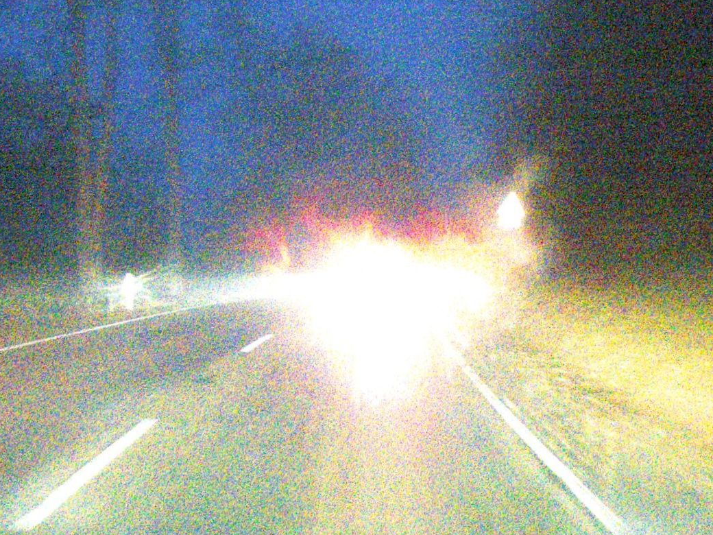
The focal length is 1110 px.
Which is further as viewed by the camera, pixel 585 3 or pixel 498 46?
pixel 498 46

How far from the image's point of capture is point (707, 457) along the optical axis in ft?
26.2

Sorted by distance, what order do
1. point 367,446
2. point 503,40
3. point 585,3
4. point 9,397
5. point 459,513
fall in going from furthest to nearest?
point 503,40 → point 585,3 → point 9,397 → point 367,446 → point 459,513

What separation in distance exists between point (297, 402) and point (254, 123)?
5629 centimetres

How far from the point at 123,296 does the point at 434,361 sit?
8.07 metres

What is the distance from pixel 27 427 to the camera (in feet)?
31.6

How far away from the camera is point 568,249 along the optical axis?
113 feet

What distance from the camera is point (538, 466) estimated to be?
847cm

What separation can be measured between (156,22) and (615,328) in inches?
1446

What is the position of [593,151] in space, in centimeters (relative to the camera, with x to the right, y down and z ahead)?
(730, -342, 3407)

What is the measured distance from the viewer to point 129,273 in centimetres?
2787

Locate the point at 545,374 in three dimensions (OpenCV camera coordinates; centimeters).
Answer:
(228, 124, 1337)

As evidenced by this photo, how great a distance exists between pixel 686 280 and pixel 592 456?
7.33m

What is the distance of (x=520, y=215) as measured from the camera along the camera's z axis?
3450 centimetres

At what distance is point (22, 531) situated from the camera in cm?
631

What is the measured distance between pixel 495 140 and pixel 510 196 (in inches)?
68.7

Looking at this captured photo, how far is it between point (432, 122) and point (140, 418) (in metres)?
25.6

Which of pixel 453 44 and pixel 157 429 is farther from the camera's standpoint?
pixel 453 44

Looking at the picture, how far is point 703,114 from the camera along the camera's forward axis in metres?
21.1

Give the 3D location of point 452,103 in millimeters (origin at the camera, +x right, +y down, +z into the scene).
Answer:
(3011, -4877, 34430)

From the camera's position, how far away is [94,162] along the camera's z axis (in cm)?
4147

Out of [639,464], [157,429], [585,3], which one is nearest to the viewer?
[639,464]

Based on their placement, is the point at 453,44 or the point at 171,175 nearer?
the point at 453,44
